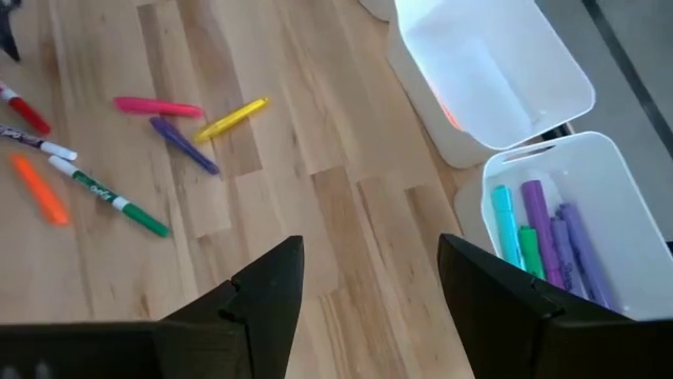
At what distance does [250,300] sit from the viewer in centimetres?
6.6

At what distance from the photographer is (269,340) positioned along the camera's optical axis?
0.07m

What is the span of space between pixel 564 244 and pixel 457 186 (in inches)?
4.62

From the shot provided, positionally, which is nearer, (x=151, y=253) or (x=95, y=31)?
(x=151, y=253)

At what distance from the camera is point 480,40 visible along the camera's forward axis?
0.41m

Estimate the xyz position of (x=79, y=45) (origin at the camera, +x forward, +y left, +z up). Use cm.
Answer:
(36.5, 28.4, 15.6)

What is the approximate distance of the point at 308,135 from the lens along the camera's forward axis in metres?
0.37

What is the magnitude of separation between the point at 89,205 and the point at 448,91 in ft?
1.30

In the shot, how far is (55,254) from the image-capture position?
0.31m

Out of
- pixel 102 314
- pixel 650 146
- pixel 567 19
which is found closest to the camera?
pixel 102 314

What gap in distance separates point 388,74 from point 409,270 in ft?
0.73

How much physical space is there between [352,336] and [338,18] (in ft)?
1.17

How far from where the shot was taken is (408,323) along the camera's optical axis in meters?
0.33

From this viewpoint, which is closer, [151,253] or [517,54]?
[151,253]

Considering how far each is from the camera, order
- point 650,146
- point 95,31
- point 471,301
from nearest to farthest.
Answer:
1. point 471,301
2. point 95,31
3. point 650,146

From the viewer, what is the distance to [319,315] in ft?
1.05

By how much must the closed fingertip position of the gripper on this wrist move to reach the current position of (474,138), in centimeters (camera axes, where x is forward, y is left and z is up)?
(19.1, -10.7, 6.4)

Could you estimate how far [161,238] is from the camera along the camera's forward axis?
0.32m

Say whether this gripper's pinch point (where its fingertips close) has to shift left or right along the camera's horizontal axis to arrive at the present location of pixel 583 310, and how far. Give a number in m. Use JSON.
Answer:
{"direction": "right", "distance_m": 0.033}

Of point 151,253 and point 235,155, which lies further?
point 235,155

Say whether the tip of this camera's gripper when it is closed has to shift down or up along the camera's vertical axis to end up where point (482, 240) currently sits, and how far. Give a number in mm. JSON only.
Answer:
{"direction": "down", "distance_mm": 28}

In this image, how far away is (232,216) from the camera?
1.100ft

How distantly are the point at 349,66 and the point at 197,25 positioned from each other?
0.592ft

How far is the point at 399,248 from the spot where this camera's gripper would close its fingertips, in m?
0.24

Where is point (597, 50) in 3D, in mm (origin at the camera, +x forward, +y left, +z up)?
(1519, -1151, 631)

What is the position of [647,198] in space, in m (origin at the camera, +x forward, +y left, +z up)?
(1.336, -1.208, -0.032)

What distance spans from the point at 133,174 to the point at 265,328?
0.33 metres
